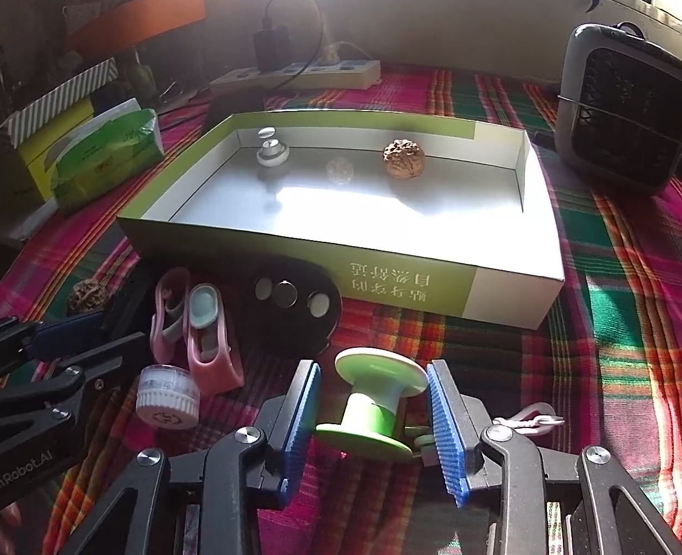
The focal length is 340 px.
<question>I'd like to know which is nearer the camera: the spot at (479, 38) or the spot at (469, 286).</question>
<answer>The spot at (469, 286).</answer>
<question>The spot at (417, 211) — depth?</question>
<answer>7.6 in.</answer>
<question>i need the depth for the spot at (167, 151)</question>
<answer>12.3 in.</answer>
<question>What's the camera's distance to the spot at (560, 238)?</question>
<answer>6.8 in.</answer>
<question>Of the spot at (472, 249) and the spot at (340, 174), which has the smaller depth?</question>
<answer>The spot at (472, 249).</answer>
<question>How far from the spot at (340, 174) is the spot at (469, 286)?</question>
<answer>5.4 in.</answer>
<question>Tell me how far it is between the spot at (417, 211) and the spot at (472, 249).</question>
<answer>1.7 in.</answer>
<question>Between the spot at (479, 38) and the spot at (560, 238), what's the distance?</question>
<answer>16.6 in.</answer>
